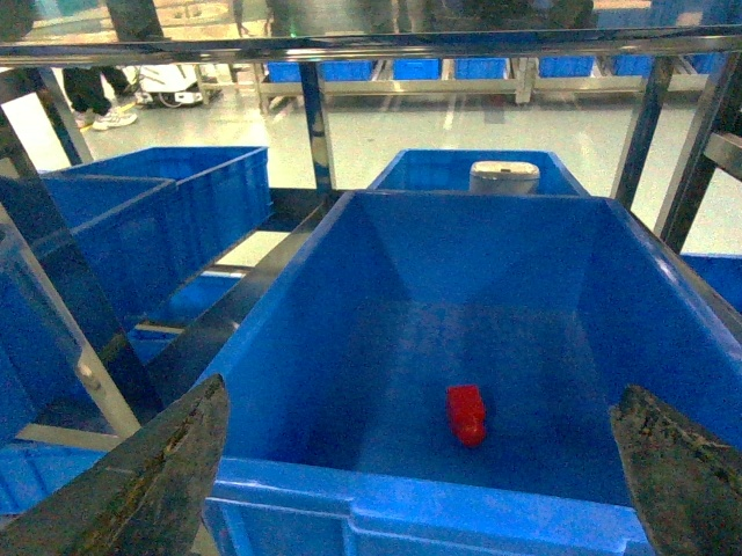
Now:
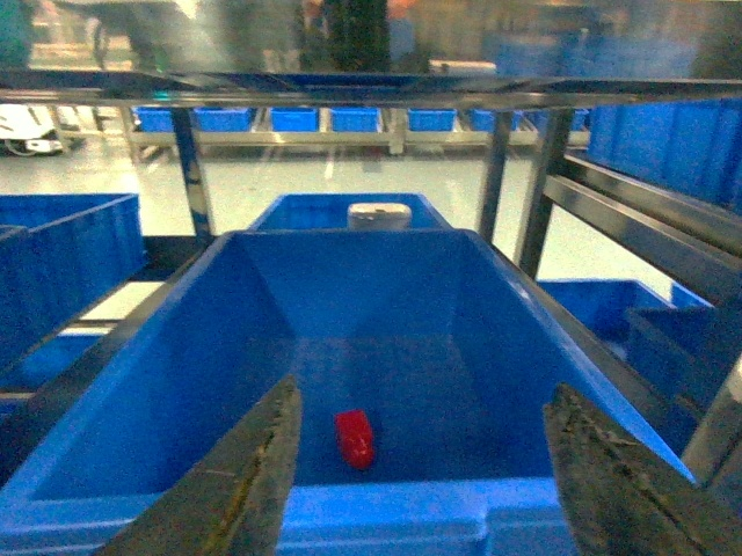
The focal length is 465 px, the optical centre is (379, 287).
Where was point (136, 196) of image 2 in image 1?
[265, 149]
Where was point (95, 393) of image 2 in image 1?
[230, 351]
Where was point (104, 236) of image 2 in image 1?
[237, 188]
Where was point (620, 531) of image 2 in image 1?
on the gripper
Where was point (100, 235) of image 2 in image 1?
[234, 187]
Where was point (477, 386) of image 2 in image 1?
[602, 372]
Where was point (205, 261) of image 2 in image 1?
[328, 222]
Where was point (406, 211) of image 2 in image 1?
[534, 171]
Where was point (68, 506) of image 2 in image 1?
hidden
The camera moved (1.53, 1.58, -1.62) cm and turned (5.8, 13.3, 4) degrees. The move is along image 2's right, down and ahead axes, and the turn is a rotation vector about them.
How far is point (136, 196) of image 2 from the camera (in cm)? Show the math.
Same point in image 1: (265, 149)
Lens distortion: small
With the camera's turn undone = (265, 149) rotated by (-5.8, -13.3, -4) degrees = (137, 202)
Parallax in y = 202 - 196 = 6 px, too small to triangulate
Estimated depth ≈ 101.4 cm
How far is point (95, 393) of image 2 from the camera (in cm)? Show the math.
Same point in image 1: (230, 351)
Lens distortion: small
With the camera's turn undone = (230, 351) rotated by (-5.8, -13.3, -4) degrees = (101, 426)
Parallax in y = 426 - 393 = 33 px
Pixels from centre = 426 - 287 = 139 px
Depth = (focal length * move down - pixels from centre * move ahead) / parallax = (465 * 1.58 - 139 * (-1.62)) / 33 = (734.7 - (-225.18)) / 33 = 959.88 / 33 = 29.1 cm
